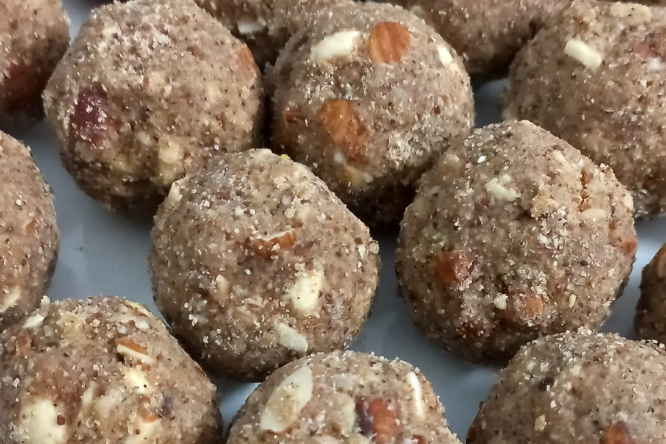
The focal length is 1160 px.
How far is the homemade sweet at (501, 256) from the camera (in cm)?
19.3
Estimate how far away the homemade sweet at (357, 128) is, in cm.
20.6
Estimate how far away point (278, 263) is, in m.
0.180
